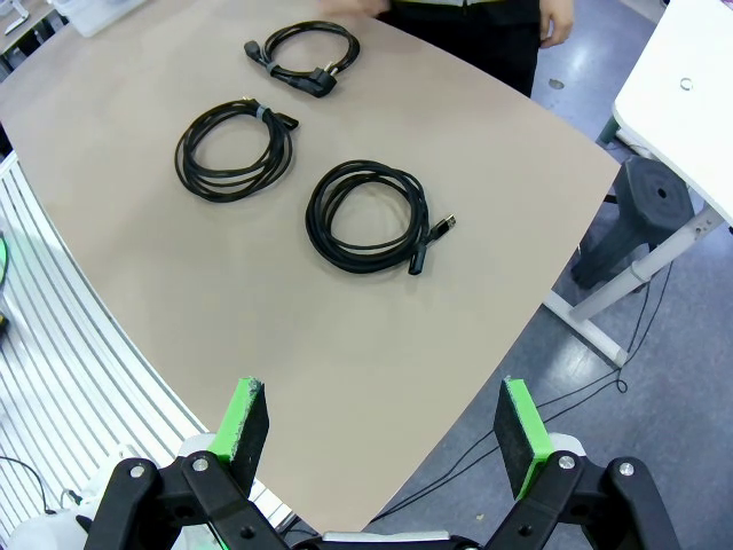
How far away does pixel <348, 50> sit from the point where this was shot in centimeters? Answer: 54.6 centimeters.
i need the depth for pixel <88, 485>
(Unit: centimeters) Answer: 47.0 centimeters.
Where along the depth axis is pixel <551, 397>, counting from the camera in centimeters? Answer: 124.5 centimeters.
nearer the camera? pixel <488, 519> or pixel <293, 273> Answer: Pixel <293, 273>.
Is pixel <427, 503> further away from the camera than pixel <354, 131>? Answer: Yes.
